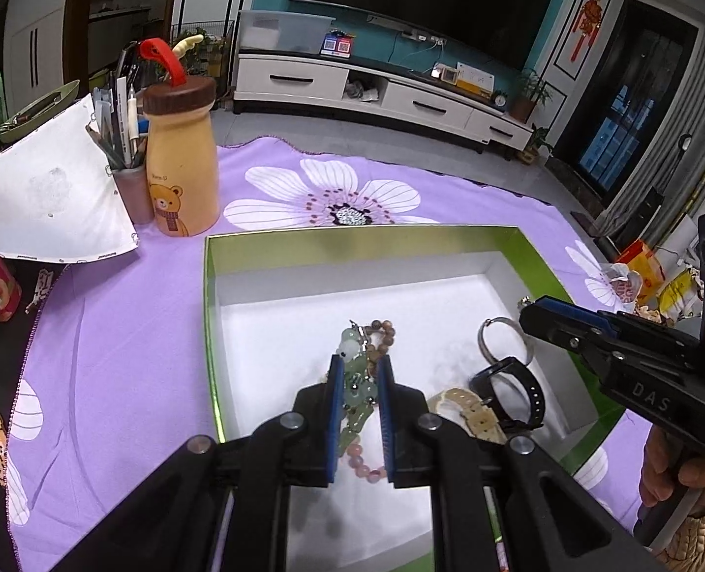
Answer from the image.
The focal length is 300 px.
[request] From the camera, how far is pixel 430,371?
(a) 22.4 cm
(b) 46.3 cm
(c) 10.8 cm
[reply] (a)
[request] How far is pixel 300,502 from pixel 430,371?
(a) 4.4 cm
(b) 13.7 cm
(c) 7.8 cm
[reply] (b)
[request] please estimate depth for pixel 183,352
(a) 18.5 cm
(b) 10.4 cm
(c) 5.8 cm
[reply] (a)
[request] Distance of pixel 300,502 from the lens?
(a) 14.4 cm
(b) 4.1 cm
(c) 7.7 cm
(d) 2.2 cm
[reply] (a)
